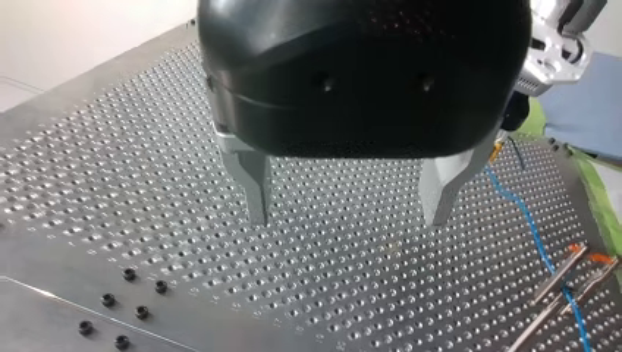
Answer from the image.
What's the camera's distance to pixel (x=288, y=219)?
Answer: 51.3 centimetres
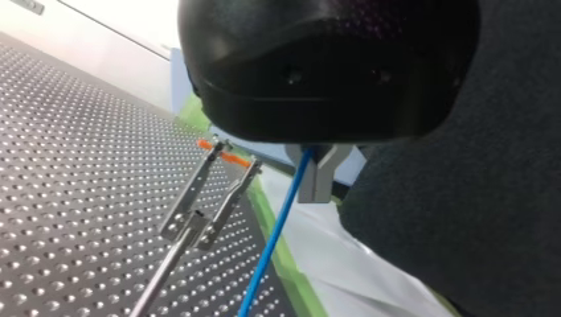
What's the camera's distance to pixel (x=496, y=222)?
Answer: 73.7 centimetres
